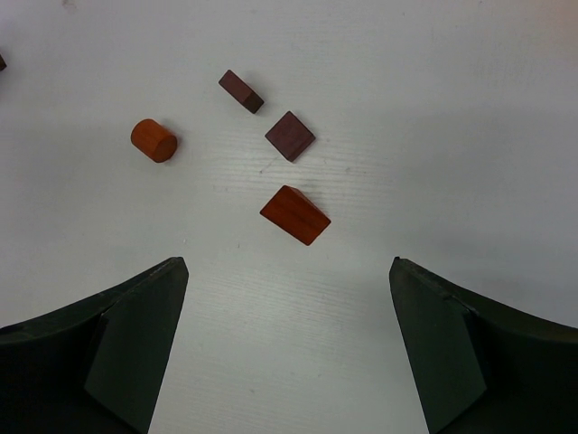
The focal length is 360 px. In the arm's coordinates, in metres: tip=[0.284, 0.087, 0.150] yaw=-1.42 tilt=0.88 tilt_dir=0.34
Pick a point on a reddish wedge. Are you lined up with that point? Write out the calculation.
Reddish wedge: at (296, 214)
Spot straight below the gripper: (329, 240)
Gap right in the picture: about -0.023 m
Gap up in the picture: about 0.022 m
Picture right, in the arm's axes = (cos(yaw), sin(yaw)) = (cos(-1.42), sin(-1.42)) = (0.150, -0.989)
Picture up, in the arm's axes = (-sin(yaw), cos(yaw)) = (0.989, 0.150)
Move = gap right * picture right + gap up * picture up = -0.023 * (0.150, -0.989) + 0.022 * (0.989, 0.150) = (0.018, 0.026) m
Goal = tip + move = (0.284, 0.087) + (0.018, 0.026) = (0.302, 0.113) m
Length of the move = sqrt(0.018^2 + 0.026^2) = 0.032 m
Lined up (within 0.02 m)? 0.032 >= 0.02, so no
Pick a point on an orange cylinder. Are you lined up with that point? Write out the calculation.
Orange cylinder: at (153, 140)
Spot straight below the gripper: (329, 240)
Gap right in the picture: about -0.146 m
Gap up in the picture: about 0.087 m
Picture right, in the arm's axes = (cos(yaw), sin(yaw)) = (cos(-1.42), sin(-1.42)) = (0.150, -0.989)
Picture up, in the arm's axes = (-sin(yaw), cos(yaw)) = (0.989, 0.150)
Move = gap right * picture right + gap up * picture up = -0.146 * (0.150, -0.989) + 0.087 * (0.989, 0.150) = (0.064, 0.157) m
Goal = tip + move = (0.284, 0.087) + (0.064, 0.157) = (0.348, 0.244) m
Length of the move = sqrt(0.064^2 + 0.157^2) = 0.170 m
Lined up (within 0.02 m)? 0.170 >= 0.02, so no
